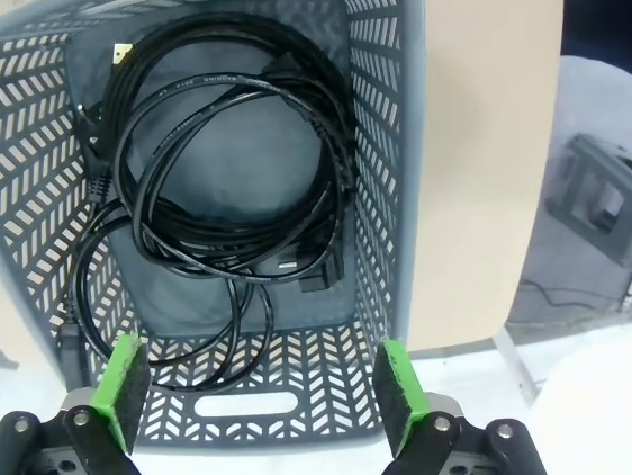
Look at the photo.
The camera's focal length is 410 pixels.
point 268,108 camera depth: 26.8 cm.
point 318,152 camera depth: 28.7 cm.
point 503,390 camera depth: 140.3 cm.
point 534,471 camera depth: 7.5 cm.
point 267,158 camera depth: 28.7 cm.
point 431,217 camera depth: 32.5 cm.
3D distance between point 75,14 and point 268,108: 14.5 cm.
